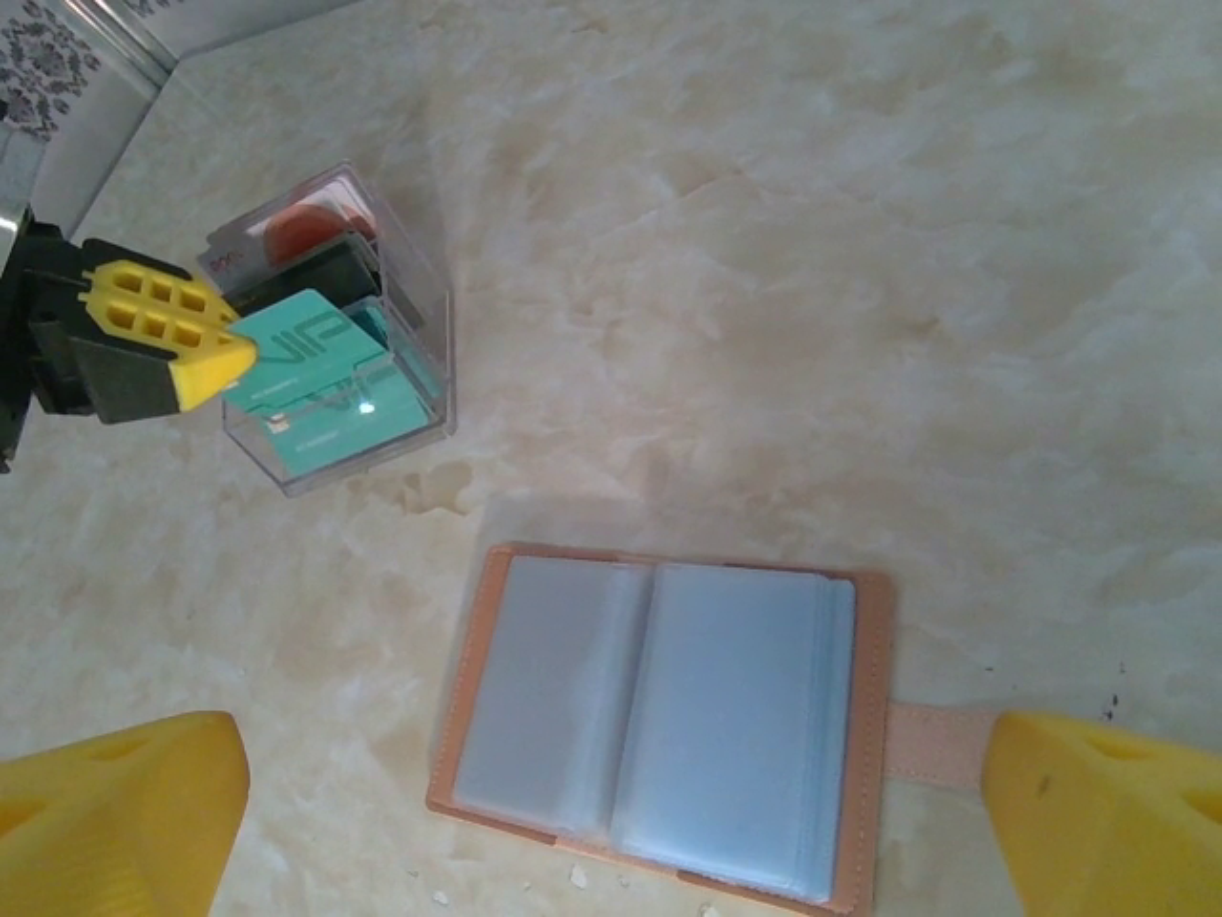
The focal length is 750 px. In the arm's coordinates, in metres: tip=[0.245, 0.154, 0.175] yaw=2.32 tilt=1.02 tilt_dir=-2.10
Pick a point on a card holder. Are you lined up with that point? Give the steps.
Card holder: pixel (652, 726)
Spot straight below the gripper: (844, 825)
Error right in the picture ~ -0.058 m
Error up in the picture ~ 0.032 m
Picture right, in the arm's axes = (cos(yaw), sin(yaw)) = (cos(2.32), sin(2.32)) = (-0.681, 0.732)
Picture up, in the arm's axes = (-sin(yaw), cos(yaw)) = (-0.732, -0.681)
Move = error right * picture right + error up * picture up = -0.058 * (-0.681, 0.732) + 0.032 * (-0.732, -0.681) = (0.016, -0.064) m
New position = tip + move = (0.245, 0.154) + (0.016, -0.064) = (0.261, 0.090) m
Length of the move = sqrt(0.016**2 + (-0.064)**2) = 0.066 m
Lined up (within 0.02 m)? 0.066 >= 0.02, so no
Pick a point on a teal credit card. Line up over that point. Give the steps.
Teal credit card: pixel (329, 392)
Spot straight below the gripper: (844, 825)
Error right in the picture ~ -0.207 m
Error up in the picture ~ 0.193 m
Picture right, in the arm's axes = (cos(yaw), sin(yaw)) = (cos(2.32), sin(2.32)) = (-0.681, 0.732)
Picture up, in the arm's axes = (-sin(yaw), cos(yaw)) = (-0.732, -0.681)
Move = error right * picture right + error up * picture up = -0.207 * (-0.681, 0.732) + 0.193 * (-0.732, -0.681) = (0.000, -0.283) m
New position = tip + move = (0.245, 0.154) + (0.000, -0.283) = (0.245, -0.129) m
Length of the move = sqrt(0.000**2 + (-0.283)**2) = 0.283 m
Already lined up (within 0.02 m)? 0.283 >= 0.02, so no
